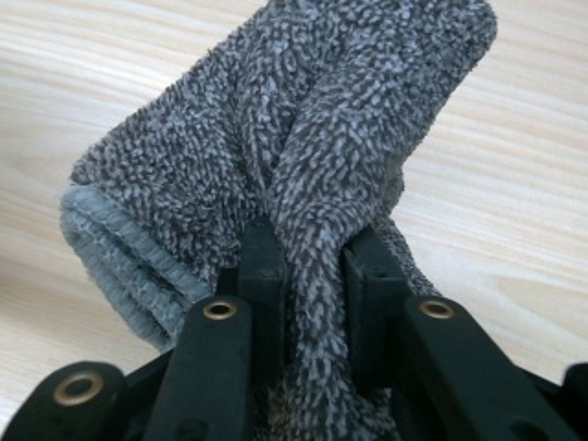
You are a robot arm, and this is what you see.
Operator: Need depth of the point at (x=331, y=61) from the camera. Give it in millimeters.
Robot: 97 millimetres
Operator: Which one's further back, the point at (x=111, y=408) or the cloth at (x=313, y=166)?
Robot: The cloth at (x=313, y=166)
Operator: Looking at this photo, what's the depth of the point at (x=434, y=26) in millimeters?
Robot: 97 millimetres
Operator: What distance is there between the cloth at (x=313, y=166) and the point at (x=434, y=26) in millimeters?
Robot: 46 millimetres
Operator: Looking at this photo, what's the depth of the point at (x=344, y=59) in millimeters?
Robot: 96 millimetres
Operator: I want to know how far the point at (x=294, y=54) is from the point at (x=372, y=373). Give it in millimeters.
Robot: 73 millimetres
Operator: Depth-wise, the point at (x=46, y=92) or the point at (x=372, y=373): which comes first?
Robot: The point at (x=372, y=373)
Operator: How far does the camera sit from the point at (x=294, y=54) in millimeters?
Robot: 95 millimetres
